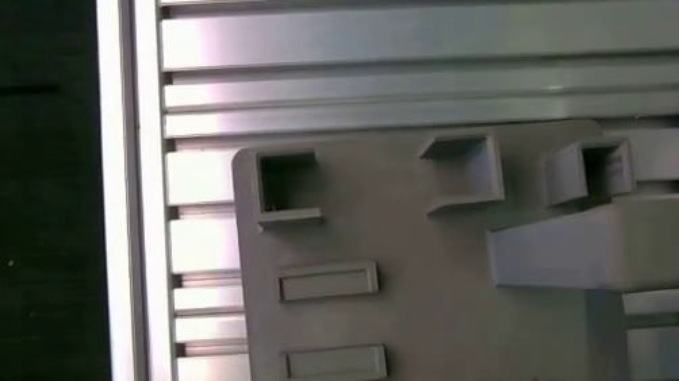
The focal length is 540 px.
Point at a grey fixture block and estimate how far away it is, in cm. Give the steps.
Position in the image: (605, 249)
Edge pixels: (588, 211), (595, 288)
Apparent span = √((595 - 588)² + (288 - 211)²) = 77 px
Actual span ≈ 2.6 cm
Depth = focal length · actual span / apparent span = 540 · 2.6 / 77 = 18.2 cm
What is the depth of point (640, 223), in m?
0.17
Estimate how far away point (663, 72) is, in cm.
32.0
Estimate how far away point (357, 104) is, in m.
0.31
